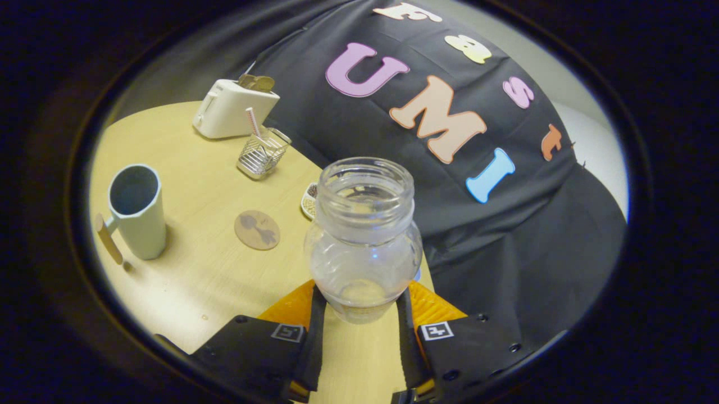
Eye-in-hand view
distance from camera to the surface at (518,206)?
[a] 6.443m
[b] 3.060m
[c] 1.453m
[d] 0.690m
d

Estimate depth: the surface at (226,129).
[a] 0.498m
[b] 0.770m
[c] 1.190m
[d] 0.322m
d

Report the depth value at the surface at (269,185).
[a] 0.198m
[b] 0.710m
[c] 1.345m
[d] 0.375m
d

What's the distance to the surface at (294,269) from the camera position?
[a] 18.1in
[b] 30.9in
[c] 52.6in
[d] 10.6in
d

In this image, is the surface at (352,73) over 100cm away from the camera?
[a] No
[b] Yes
a

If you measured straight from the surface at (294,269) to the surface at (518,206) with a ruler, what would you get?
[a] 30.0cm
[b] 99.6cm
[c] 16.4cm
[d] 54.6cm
b

